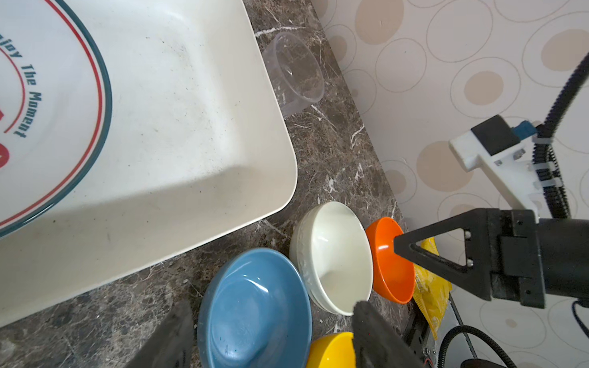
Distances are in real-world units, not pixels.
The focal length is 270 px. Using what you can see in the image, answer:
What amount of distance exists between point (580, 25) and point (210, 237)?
61.5cm

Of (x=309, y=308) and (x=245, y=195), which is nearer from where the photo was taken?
(x=309, y=308)

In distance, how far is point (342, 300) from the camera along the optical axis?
32.0 cm

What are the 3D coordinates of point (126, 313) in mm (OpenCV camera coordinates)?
(-129, 92, 200)

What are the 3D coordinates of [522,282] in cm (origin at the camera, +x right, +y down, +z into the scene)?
(16.4, 6.6, 21.6)

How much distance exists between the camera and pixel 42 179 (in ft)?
0.516

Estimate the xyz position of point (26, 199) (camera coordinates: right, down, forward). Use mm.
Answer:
(-160, 9, 148)

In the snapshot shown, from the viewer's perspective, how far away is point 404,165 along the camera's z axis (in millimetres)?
647

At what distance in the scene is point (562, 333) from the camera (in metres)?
0.576

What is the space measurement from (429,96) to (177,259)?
56.5 cm

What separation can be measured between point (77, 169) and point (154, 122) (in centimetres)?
9.4

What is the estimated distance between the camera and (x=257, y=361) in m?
0.254

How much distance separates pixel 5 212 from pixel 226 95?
0.717 ft

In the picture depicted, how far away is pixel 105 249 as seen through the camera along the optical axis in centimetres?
19.7

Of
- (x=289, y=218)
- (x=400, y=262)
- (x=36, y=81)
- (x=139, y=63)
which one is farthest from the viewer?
(x=400, y=262)

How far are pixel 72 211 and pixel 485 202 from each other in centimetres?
67.4

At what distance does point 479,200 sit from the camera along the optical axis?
58.7 centimetres

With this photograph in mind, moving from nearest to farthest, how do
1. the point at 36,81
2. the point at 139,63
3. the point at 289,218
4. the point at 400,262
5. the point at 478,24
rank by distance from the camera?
the point at 36,81, the point at 139,63, the point at 289,218, the point at 400,262, the point at 478,24

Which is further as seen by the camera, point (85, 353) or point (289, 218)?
point (289, 218)

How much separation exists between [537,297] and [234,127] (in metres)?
0.294

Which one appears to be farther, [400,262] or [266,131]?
[400,262]

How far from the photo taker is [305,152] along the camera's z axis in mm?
419

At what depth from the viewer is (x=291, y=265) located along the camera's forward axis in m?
0.276
